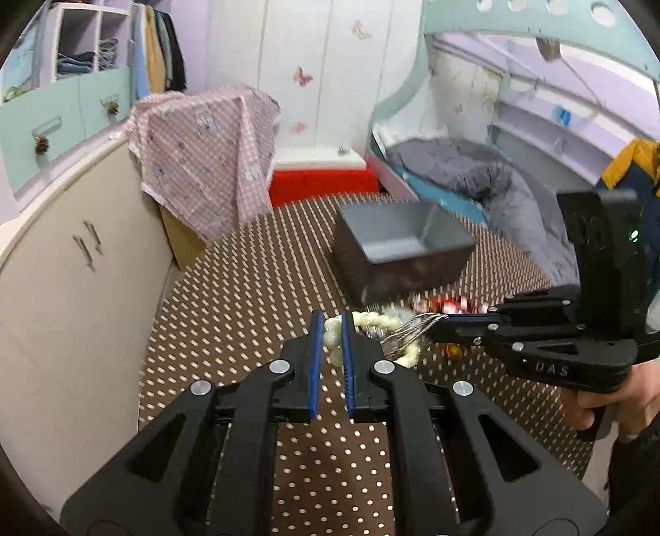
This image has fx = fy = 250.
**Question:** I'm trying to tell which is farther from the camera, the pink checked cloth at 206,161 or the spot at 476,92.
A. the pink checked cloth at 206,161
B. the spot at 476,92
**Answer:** B

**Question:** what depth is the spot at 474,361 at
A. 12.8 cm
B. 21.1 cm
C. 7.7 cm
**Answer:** B

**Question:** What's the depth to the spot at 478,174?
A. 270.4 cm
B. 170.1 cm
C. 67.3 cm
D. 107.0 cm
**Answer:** D

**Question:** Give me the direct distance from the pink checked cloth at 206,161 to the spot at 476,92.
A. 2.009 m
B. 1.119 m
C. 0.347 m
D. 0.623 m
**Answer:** A

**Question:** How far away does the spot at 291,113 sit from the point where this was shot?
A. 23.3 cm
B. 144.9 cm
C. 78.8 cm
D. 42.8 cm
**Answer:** B

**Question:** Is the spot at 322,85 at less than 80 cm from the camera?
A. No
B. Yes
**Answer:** A

